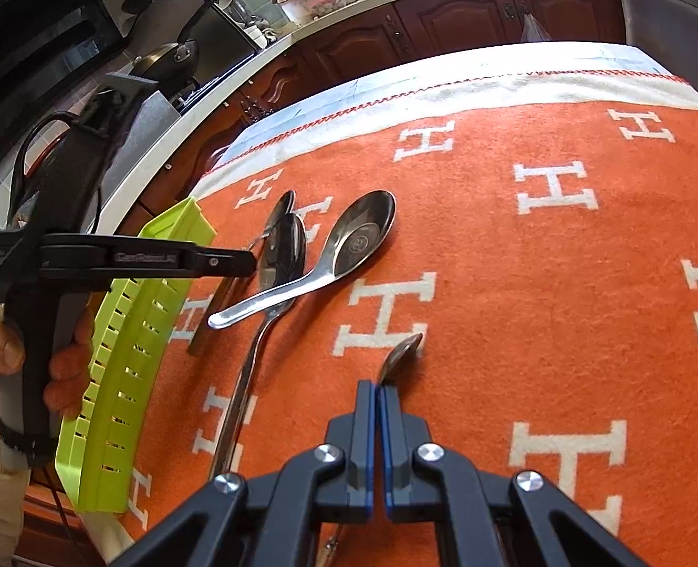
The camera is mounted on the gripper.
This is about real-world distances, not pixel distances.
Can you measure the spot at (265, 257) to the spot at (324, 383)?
approximately 9.2cm
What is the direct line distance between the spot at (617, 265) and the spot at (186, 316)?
approximately 29.9cm
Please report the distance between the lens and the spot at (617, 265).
approximately 10.8cm
